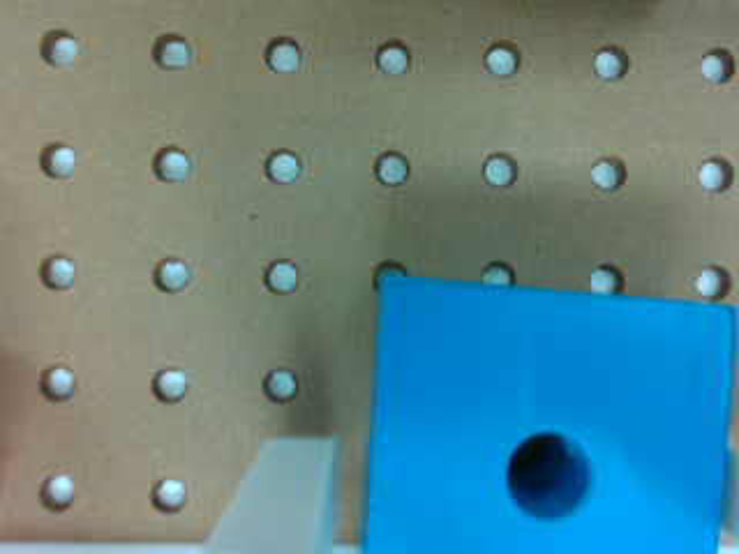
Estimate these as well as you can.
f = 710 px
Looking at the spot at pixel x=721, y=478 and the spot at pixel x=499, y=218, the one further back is the spot at pixel x=499, y=218.
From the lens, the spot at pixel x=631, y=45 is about 16.6 cm away.
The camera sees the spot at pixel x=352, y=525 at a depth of 16.7 cm.
